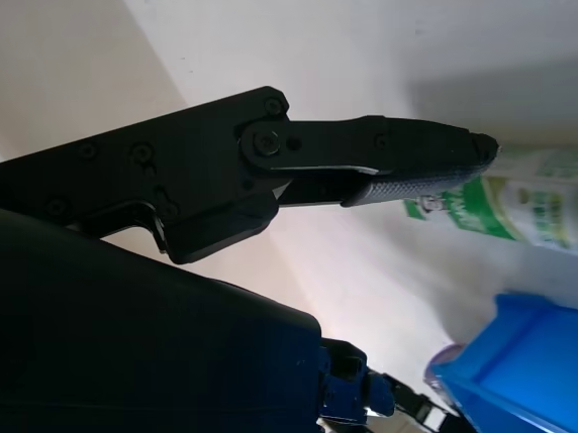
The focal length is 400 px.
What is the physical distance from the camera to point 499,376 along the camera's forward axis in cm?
21.0

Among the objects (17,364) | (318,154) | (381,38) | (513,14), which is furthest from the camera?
(381,38)

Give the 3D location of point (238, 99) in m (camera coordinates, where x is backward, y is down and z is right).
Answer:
(-0.086, -0.025, -0.011)

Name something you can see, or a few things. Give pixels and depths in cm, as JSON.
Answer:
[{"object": "green box", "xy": [528, 209], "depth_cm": 15.5}]

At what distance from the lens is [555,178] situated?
0.145 metres

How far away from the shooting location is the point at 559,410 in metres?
0.173

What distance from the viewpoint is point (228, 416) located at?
68 millimetres

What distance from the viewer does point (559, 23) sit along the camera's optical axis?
0.438 feet

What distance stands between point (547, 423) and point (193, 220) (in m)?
0.183

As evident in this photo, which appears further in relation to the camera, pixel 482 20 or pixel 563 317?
pixel 563 317

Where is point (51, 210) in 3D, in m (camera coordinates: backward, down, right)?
(-0.070, -0.001, -0.042)

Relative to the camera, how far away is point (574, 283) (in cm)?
21.1

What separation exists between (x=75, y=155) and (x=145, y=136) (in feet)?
0.042

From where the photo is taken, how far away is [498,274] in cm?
25.5

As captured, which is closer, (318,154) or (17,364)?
(17,364)

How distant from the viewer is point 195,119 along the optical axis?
0.082 m

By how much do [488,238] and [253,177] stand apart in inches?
7.89

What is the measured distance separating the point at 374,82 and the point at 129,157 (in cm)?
17.7
